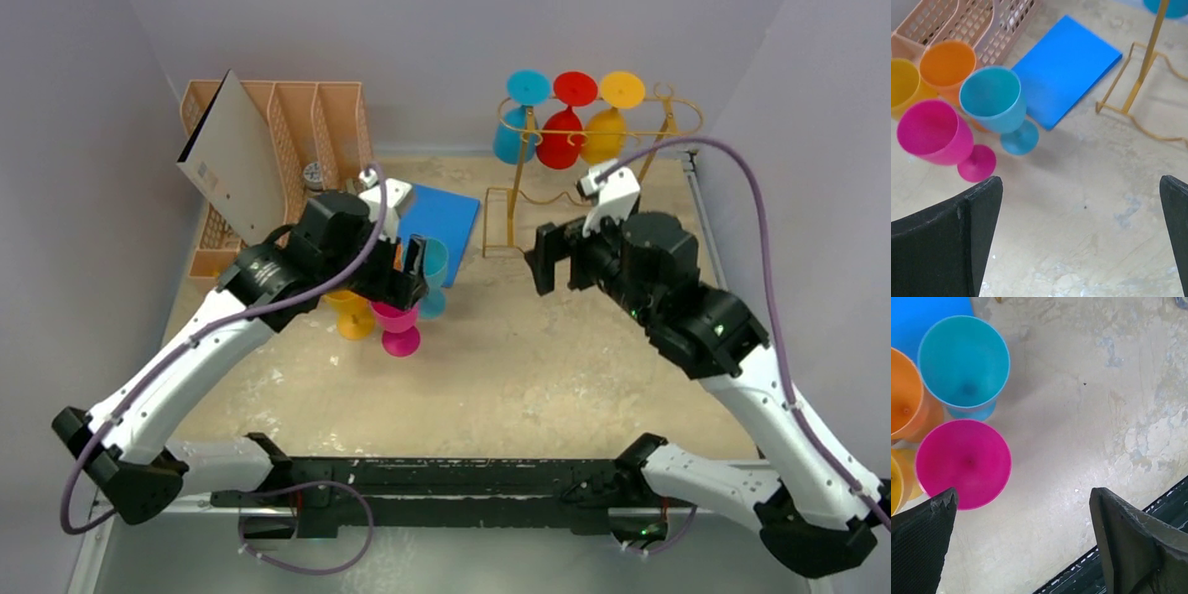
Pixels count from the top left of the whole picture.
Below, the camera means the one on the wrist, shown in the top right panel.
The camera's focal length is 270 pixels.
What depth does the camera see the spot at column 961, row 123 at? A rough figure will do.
The spot at column 961, row 123 appears at a camera distance of 38 centimeters.

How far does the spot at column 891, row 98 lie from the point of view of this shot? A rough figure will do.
The spot at column 891, row 98 lies at roughly 46 centimeters from the camera.

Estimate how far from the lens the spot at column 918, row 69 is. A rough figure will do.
From the viewpoint of this photo, the spot at column 918, row 69 is 42 centimeters away.

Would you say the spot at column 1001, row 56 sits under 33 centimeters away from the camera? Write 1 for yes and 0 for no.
0

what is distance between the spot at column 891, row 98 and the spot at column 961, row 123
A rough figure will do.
As the crow flies, the spot at column 891, row 98 to the spot at column 961, row 123 is 16 centimeters.

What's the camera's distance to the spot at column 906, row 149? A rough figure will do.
The estimated depth of the spot at column 906, row 149 from the camera is 38 centimeters.

